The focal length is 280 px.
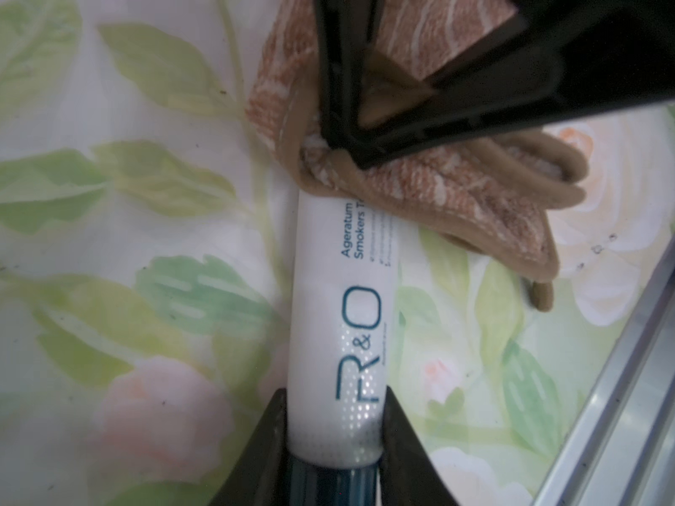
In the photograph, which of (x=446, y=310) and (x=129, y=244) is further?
(x=446, y=310)

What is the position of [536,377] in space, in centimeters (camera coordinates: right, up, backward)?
(8.7, -5.1, -12.5)

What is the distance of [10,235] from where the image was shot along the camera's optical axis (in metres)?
0.08

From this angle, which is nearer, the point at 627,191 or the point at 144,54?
the point at 144,54

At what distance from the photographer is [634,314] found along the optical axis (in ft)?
0.48

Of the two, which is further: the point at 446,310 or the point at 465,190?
the point at 446,310

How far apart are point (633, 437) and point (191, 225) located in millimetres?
212

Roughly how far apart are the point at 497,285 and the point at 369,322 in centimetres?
7.3

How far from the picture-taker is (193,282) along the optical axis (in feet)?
0.29

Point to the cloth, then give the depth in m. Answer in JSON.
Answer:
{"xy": [477, 209], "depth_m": 0.092}

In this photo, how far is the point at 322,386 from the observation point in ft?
0.26

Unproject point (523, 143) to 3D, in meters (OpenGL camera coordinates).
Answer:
(0.059, 0.032, -0.089)

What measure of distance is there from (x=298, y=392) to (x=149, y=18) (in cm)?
12.5

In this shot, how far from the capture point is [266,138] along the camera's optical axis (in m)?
0.09

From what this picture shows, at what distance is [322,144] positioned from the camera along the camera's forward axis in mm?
89

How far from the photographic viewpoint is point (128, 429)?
0.08 metres

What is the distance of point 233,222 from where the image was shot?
9.4cm
